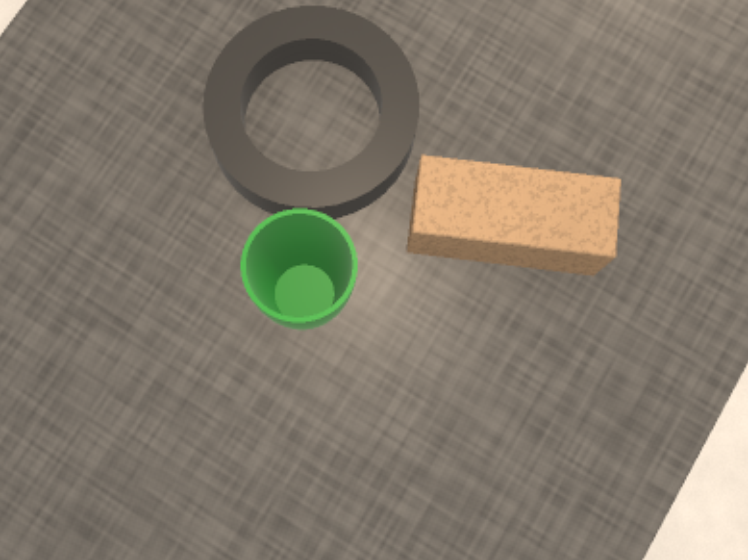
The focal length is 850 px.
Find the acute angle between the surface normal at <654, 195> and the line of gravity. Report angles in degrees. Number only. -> 0
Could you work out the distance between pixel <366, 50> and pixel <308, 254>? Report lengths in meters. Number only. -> 0.12
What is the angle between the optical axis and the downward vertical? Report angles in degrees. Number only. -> 14
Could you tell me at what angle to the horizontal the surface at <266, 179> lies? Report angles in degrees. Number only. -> 0
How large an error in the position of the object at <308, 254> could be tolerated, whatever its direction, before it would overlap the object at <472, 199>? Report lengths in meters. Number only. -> 0.03
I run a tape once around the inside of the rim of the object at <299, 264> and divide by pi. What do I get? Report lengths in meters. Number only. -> 0.05
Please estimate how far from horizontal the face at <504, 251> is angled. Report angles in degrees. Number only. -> 88
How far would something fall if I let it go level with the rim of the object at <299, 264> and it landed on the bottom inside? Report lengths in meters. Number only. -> 0.06
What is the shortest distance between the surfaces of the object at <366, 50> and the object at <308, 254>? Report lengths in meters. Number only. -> 0.02
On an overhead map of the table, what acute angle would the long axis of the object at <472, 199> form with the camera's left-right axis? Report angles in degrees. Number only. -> 7
